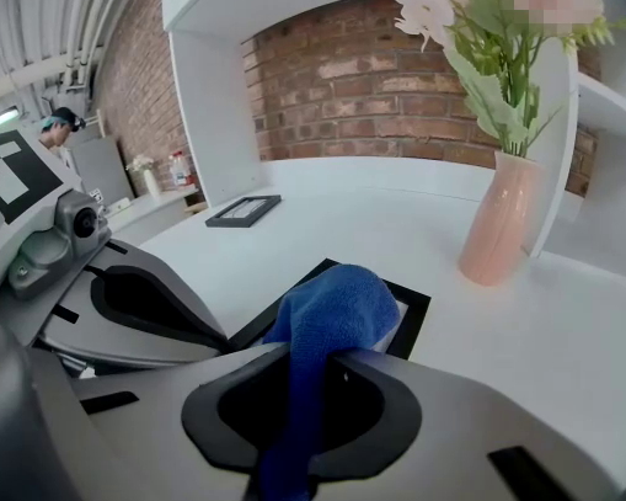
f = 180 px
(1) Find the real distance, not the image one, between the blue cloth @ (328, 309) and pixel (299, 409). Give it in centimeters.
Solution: Roughly 6.0 centimeters.
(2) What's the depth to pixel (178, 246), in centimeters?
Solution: Depth: 30.2 centimeters.
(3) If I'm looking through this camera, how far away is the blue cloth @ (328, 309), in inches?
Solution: Looks like 3.9 inches.
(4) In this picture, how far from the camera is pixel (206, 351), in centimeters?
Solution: 9.1 centimeters.
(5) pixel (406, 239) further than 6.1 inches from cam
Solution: Yep
